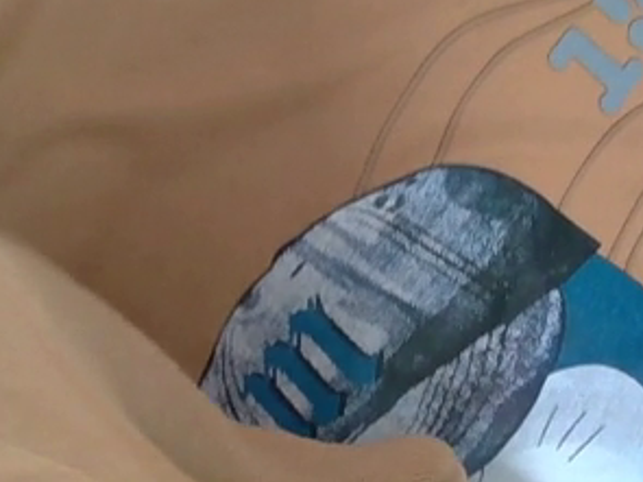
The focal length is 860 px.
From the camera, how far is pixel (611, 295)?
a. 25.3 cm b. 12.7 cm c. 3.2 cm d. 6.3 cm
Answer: a.
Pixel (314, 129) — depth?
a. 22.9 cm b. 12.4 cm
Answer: a.
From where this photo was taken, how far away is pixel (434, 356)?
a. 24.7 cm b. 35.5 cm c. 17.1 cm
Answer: a.
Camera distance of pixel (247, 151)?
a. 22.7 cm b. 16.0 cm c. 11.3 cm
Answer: a.
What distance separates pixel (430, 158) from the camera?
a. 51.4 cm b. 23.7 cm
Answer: b.
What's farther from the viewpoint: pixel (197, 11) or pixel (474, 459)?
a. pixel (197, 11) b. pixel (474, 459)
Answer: b.
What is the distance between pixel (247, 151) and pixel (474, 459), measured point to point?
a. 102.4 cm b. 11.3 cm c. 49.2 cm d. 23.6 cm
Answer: b.
